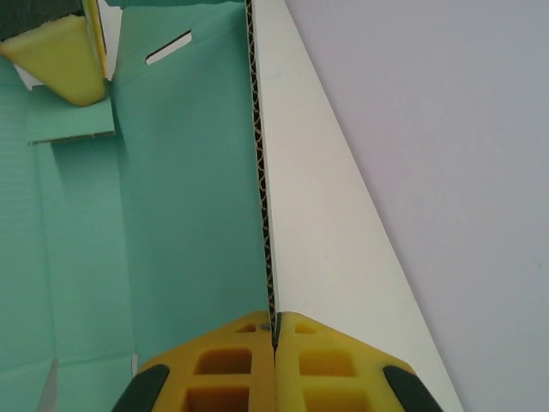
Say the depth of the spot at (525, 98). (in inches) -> 16.5
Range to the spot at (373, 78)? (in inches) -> 22.6
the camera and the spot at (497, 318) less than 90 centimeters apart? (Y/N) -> Y
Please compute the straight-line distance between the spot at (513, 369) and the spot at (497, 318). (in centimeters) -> 6.7
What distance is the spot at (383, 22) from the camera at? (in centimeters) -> 55.7
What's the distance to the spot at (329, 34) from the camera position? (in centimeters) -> 63.5
